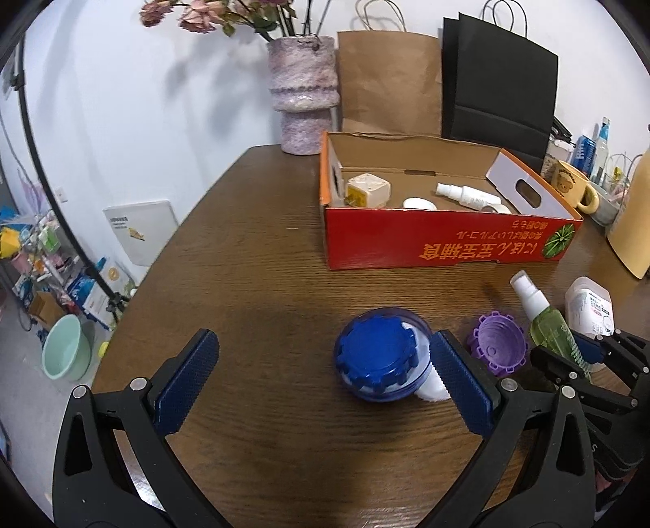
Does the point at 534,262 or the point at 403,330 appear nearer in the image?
the point at 403,330

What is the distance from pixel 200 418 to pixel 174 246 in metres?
0.217

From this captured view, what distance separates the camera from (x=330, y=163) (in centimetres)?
28.1

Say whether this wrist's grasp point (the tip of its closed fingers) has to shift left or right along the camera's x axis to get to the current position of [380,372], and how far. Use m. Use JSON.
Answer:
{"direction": "right", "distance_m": 0.034}

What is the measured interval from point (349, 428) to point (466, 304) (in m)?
0.146

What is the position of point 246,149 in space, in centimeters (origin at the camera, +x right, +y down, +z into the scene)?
(-19.4, -27.1, 56.7)

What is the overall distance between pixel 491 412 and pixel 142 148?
0.874m

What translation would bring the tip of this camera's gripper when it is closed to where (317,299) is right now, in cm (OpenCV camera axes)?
(-0.5, 0.1, 8.2)

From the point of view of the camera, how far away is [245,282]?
23.0 centimetres

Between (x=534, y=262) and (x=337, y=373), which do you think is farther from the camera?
(x=534, y=262)

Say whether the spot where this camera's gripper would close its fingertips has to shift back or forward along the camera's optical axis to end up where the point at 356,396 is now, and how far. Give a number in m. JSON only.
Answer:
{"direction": "forward", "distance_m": 0.020}

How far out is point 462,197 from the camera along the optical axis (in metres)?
0.300

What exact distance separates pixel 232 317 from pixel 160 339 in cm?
7.5

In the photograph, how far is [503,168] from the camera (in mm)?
336

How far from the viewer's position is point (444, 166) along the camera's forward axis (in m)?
0.379

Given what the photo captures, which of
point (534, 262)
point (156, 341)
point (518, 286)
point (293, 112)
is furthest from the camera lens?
point (293, 112)

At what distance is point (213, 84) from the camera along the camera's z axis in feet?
1.470

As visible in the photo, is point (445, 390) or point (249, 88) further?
point (249, 88)

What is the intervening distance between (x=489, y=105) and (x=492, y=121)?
3.4 cm

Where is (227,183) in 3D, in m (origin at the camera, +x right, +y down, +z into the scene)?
(-0.164, -0.127, 0.392)

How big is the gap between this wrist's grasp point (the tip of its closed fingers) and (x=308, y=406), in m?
0.068

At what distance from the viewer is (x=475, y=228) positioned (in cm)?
19.3

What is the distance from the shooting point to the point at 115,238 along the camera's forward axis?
834 mm

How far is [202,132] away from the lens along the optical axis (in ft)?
1.760

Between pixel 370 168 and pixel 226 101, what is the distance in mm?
393

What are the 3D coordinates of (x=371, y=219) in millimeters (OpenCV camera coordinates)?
(37, -29, 190)

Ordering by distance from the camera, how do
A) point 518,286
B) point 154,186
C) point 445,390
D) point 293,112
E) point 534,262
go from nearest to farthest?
point 445,390 → point 518,286 → point 534,262 → point 293,112 → point 154,186
